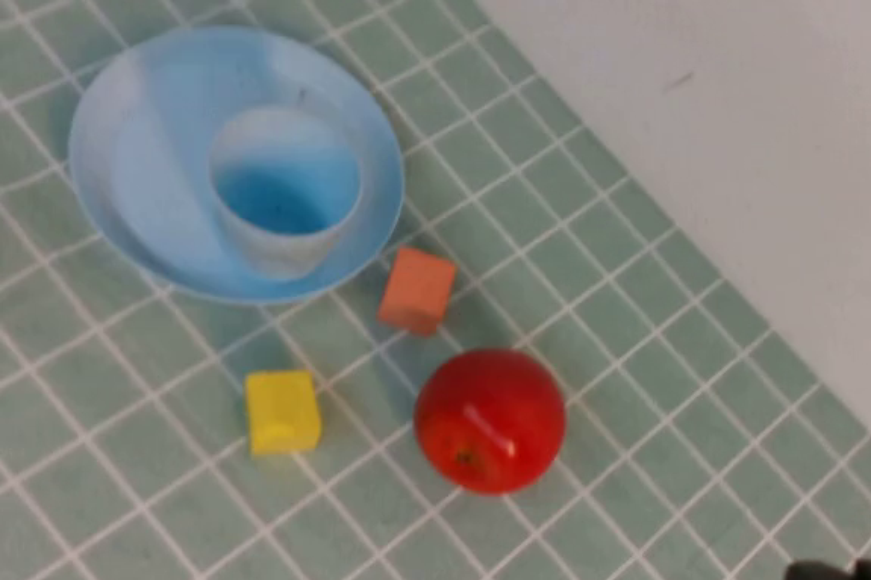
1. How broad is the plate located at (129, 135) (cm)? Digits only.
19.3
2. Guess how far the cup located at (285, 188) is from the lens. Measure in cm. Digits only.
56.3
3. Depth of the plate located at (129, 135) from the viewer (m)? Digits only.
0.547
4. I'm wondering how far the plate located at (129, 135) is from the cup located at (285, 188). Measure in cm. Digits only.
9.4
